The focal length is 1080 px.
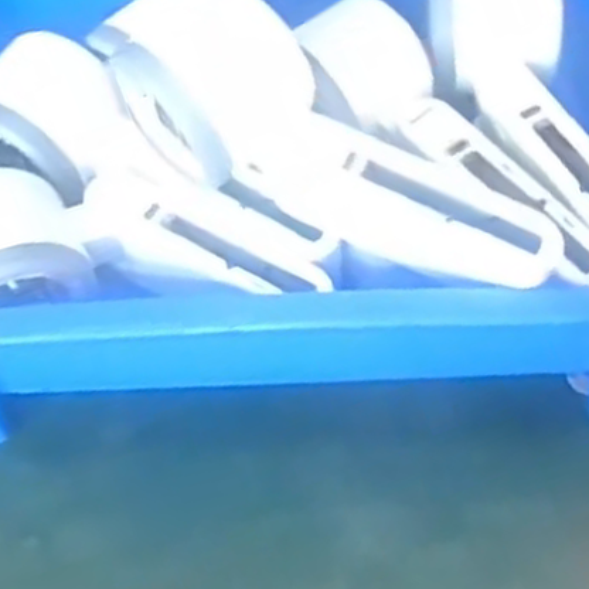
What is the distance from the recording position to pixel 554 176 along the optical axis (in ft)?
1.302

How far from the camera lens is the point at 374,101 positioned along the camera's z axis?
0.430 metres

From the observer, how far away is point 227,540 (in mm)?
415

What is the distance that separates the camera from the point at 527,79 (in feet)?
1.376

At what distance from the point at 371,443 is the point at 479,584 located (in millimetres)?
71

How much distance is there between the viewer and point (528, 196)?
393 mm

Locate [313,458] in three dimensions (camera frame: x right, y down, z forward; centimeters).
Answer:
(0.8, 6.5, 42.7)

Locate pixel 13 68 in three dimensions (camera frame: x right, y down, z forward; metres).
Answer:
(-0.110, -0.089, 0.436)

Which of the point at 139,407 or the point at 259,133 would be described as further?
the point at 139,407

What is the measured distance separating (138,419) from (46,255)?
0.084 meters

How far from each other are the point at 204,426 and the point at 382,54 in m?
0.167

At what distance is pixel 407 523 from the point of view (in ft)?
1.333

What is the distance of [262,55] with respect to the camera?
38.3 cm

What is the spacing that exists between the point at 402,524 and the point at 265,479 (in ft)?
0.189

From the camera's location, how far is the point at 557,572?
386 millimetres

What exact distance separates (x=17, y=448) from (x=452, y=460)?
17.5cm

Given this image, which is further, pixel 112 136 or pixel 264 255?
pixel 112 136

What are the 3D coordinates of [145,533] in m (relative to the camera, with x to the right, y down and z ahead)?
(-0.057, 0.092, 0.420)

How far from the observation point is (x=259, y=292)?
38.7cm

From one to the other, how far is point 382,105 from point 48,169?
132mm
